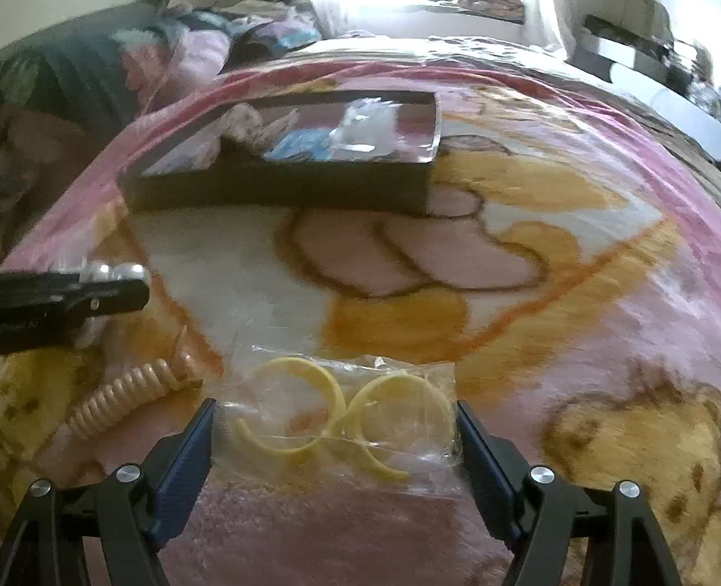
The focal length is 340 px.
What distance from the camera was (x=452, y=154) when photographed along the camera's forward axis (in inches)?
11.94

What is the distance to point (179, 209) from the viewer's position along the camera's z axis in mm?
269

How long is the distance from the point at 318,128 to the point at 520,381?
1.113ft

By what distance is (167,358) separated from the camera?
15.4 centimetres

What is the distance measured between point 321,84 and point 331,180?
17.18 inches

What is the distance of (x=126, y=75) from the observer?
1.320ft

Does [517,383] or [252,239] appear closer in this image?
[517,383]

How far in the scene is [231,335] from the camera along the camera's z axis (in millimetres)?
164

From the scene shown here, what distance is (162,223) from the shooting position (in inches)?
10.06

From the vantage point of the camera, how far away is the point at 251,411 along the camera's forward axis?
9.8 cm

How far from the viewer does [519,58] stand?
91.5 centimetres

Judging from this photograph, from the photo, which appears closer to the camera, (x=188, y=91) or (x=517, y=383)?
(x=517, y=383)

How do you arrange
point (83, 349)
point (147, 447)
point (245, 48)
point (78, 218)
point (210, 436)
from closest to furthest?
point (210, 436), point (147, 447), point (83, 349), point (78, 218), point (245, 48)

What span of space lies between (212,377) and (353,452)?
3.44 inches

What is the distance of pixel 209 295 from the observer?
187 mm

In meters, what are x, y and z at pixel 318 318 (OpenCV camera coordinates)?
(-0.021, 0.013, 0.171)

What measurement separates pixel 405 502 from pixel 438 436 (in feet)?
0.100

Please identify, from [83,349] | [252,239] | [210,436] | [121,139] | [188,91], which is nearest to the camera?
[210,436]

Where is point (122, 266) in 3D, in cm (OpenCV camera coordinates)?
(-13.8, -1.8, 16.3)

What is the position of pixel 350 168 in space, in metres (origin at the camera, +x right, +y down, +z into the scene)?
(-0.006, -0.083, 0.216)

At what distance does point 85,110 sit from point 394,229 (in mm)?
559

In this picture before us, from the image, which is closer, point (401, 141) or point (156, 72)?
point (401, 141)

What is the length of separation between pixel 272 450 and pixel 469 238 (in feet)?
0.579
